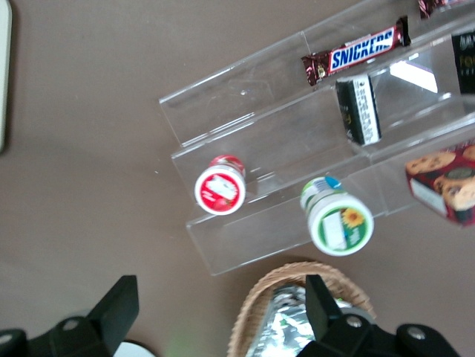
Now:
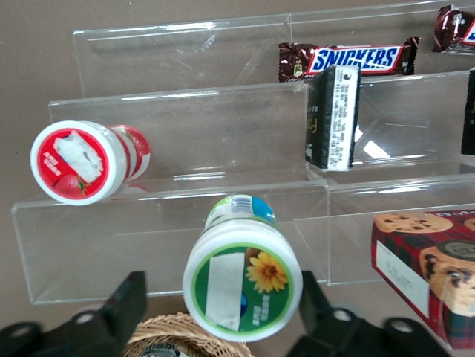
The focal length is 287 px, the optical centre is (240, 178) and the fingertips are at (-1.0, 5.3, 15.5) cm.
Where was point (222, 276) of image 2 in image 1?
[331, 225]
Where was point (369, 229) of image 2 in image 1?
[404, 172]
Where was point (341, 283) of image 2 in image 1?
[394, 211]
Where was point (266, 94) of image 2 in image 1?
[306, 102]
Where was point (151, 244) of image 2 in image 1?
[270, 223]
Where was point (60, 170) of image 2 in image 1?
[214, 198]
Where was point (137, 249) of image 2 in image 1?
[262, 228]
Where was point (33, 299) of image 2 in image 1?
[213, 272]
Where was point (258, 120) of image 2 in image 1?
[307, 122]
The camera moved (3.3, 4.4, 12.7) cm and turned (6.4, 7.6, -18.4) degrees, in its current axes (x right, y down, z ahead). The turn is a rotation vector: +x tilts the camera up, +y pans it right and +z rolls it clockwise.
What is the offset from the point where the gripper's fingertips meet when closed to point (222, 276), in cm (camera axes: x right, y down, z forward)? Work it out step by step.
Same point in image 1: (331, 225)
Lens distortion: small
Without the rotation = (331, 225) rotated by (-6.4, -7.6, 18.4) degrees = (269, 277)
Parallax in x = 269 - 222 = 47 px
Pixels from centre = 269 - 240 = 29 px
Depth = (focal length × move right - pixels from centre × move ahead) / parallax = (287 × 3.3 - 29 × 12.7) / 47 = (947.1 - 368.3) / 47 = 578.8 / 47 = 12.3 cm
Right of the camera = (x - centre x) × depth / focal length = (222 - 240) × 12.3 / 287 = -0.8 cm
Down from the camera = (y - centre y) × depth / focal length = (276 - 178) × 12.3 / 287 = 4.2 cm
From the fingertips = (right, down, depth) - fingertips = (-0.8, 4.2, 12.3) - (-1.0, 5.3, 15.5) = (0.2, -1.1, -3.2) cm
Between the fingers? maybe
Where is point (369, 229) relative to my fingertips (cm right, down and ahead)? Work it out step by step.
Same point in image 1: (404, 172)
Lens distortion: small
Without the rotation = (404, 172) rotated by (-6.4, -7.6, 18.4) degrees = (348, 247)
Parallax in x = 348 - 369 = -21 px
Pixels from centre = 348 - 240 = 108 px
Depth = (focal length × move right - pixels from centre × move ahead) / parallax = (287 × 3.3 - 108 × 12.7) / (-21) = (947.1 - 1371.6) / (-21) = -424.5 / (-21) = 20.2 cm
Right of the camera = (x - centre x) × depth / focal length = (369 - 240) × 20.2 / 287 = 9.1 cm
Down from the camera = (y - centre y) × depth / focal length = (229 - 178) × 20.2 / 287 = 3.6 cm
From the fingertips = (right, down, depth) - fingertips = (9.1, 3.6, 20.2) - (-1.0, 5.3, 15.5) = (10.1, -1.7, 4.7) cm
Between the fingers? no
